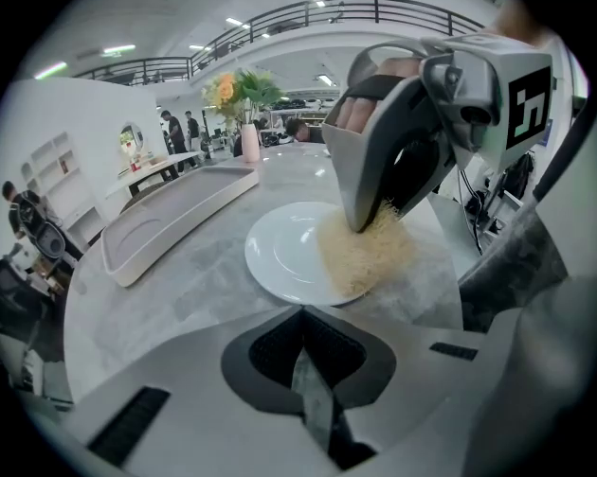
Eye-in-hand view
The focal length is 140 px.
Find the difference in distance from the camera, the point at 191,175 versus the point at 196,284. [cm] Depth difference is 20.6 centimeters.
Find the difference in distance from the camera, the plate seen at 280,248 versus the scrubber seen at 367,253. [cm] Depth difference is 3.8 centimeters.
Find the difference in distance from the camera, the point at 283,104 versus the point at 354,243. [cm] Depth difference is 236.0 centimeters.
Find the difference in distance from the camera, the point at 279,116 versus the point at 357,114. [cm] Depth difference is 263.9 centimeters.
Camera distance of the point at 202,234? [cm] About 18.3 centimeters.
